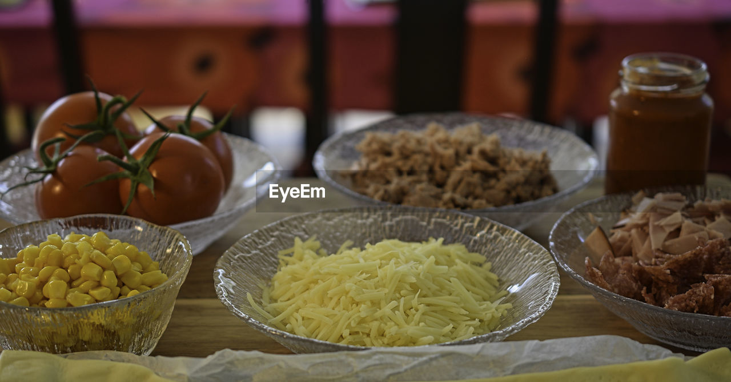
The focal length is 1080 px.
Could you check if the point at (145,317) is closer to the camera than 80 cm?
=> yes
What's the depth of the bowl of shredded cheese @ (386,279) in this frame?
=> Depth: 58.4 cm.
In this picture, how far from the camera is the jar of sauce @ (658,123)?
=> Somewhere near 69.9 cm.
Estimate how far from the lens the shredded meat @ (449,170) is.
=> About 72.6 cm.
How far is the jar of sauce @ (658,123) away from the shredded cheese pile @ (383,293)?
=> It's about 23.9 cm.
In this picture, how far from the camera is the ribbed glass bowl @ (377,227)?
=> 67.5 cm or so.
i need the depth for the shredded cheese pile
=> The shredded cheese pile sits about 57.7 cm away.
